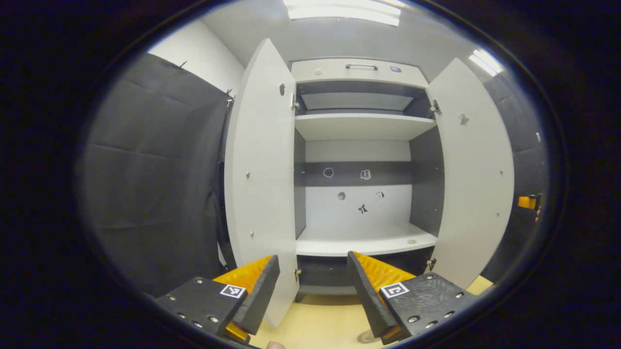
Input: Which of pixel (243, 176) or the cabinet located at (361, 165) is the shorter distance from the camera?
Output: Pixel (243, 176)
Input: Guess how far pixel (424, 231) is from the lens. Answer in millimeters.
Output: Approx. 461mm
Input: how far between the cabinet located at (361, 165) and pixel (248, 173)
Answer in millimeters.
Output: Approx. 555mm
Input: Where along the depth axis is pixel (248, 173), counting from the camera? Answer in millimeters.
Output: Approx. 218mm
Input: how far is it pixel (243, 176) to pixel (341, 183)
Answer in millimeters.
Output: Approx. 529mm
Input: Does pixel (413, 209) appear deeper in the image than pixel (258, 81)?
Output: Yes
Input: please estimate depth for pixel (277, 158)
Answer in millimeters.
Output: Approx. 329mm
